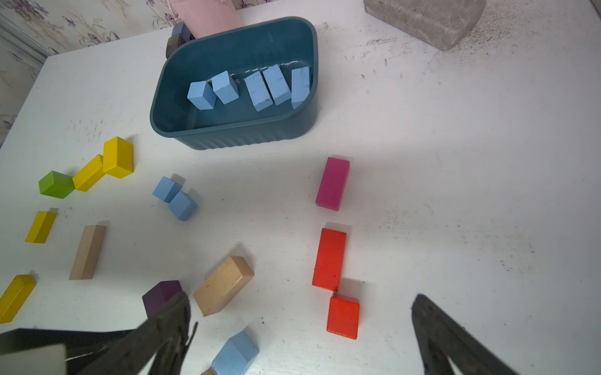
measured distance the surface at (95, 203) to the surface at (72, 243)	6.6 centimeters.
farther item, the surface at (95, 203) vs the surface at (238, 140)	The surface at (95, 203).
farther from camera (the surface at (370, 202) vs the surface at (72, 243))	The surface at (72, 243).
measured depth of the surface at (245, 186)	30.7 centimeters.
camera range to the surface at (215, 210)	30.5 centimeters.
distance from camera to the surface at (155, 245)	30.9 centimeters.
